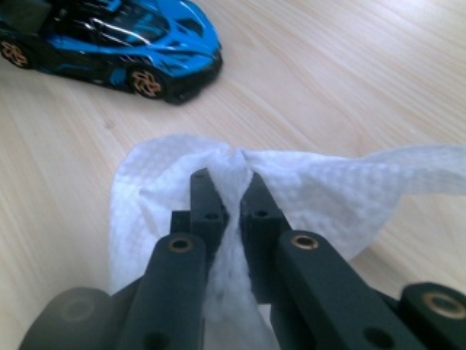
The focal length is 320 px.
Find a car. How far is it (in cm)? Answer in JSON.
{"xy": [137, 47], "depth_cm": 17.4}
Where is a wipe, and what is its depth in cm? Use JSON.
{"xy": [350, 194], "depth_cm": 9.5}
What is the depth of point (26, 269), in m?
0.130
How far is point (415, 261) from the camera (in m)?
0.127
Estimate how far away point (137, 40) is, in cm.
17.6
